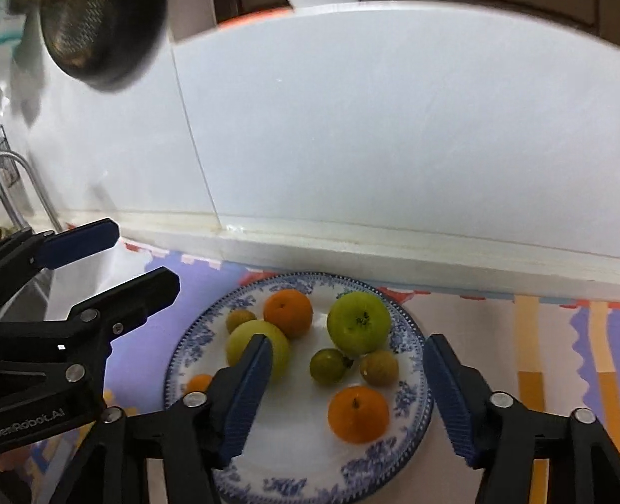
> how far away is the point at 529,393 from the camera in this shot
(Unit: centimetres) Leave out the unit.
17.6
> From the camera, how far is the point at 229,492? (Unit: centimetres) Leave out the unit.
15.4
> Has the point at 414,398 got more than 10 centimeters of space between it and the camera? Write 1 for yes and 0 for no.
1
